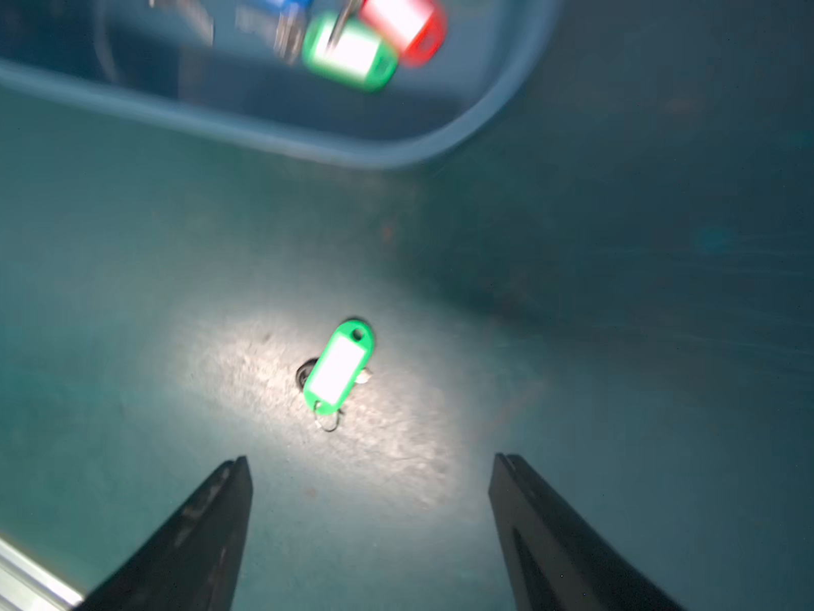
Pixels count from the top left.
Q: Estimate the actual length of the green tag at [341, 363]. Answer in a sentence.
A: The actual length of the green tag at [341, 363] is close to 50 mm.
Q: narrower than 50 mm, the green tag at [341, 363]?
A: yes
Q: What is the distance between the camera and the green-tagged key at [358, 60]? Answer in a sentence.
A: From where the picture was taken, the green-tagged key at [358, 60] is about 170 mm away.
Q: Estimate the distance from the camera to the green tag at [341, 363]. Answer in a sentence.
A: In this image, the depth of the green tag at [341, 363] is roughly 182 mm.
